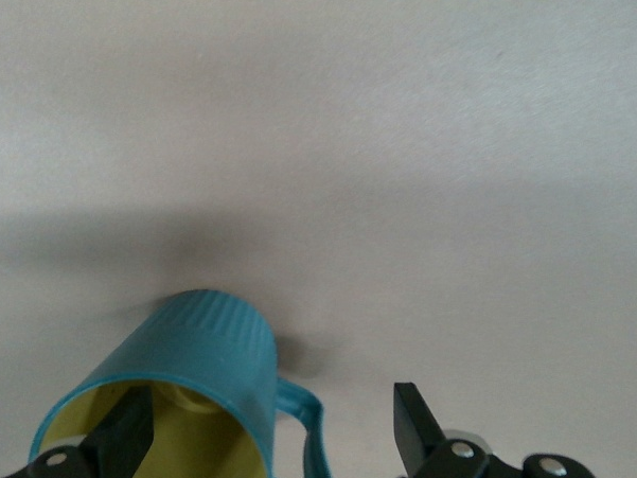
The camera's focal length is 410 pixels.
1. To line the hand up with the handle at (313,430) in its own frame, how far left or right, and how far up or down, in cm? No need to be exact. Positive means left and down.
-2, 4
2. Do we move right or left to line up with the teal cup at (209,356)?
left
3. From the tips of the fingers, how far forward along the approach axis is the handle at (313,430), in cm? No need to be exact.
4
